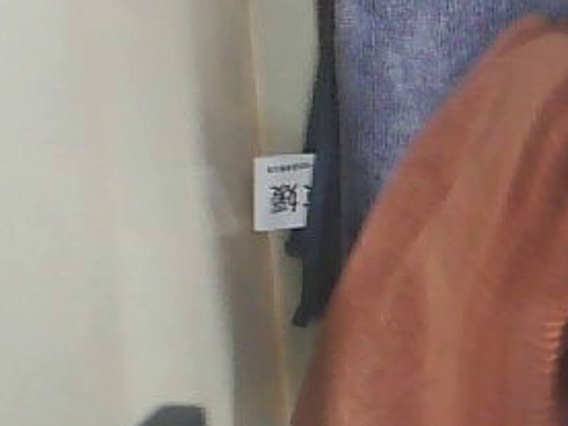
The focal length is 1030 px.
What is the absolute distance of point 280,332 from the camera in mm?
377

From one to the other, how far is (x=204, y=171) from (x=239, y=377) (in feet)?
0.234

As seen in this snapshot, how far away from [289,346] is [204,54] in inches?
4.24

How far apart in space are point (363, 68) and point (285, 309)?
10.1cm

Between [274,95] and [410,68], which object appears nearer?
[410,68]

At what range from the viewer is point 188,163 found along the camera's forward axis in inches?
13.57

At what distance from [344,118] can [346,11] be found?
33mm

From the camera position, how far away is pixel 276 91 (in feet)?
1.257

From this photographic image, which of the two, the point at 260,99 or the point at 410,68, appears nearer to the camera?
the point at 410,68

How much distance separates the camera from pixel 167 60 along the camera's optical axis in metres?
0.341

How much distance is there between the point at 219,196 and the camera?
1.182ft

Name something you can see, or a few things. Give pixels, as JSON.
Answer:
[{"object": "rust-brown towel", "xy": [497, 307]}]

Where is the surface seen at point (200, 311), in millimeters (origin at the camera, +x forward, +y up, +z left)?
(343, -32, 27)

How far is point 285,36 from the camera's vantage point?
0.383 meters

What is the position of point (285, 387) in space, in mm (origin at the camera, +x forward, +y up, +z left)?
(370, -62, -1)

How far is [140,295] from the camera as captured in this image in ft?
1.035

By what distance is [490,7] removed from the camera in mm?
307
